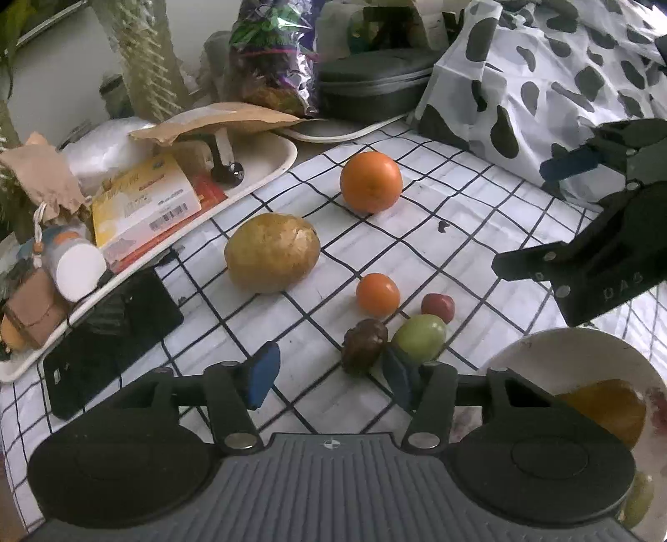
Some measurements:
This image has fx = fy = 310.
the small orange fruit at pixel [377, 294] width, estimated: 3 cm
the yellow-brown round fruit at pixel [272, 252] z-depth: 19 cm
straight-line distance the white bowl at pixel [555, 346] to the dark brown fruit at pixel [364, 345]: 11 cm
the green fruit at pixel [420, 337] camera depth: 16 cm
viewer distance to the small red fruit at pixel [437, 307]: 18 cm
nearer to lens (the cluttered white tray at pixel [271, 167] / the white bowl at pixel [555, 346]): the white bowl
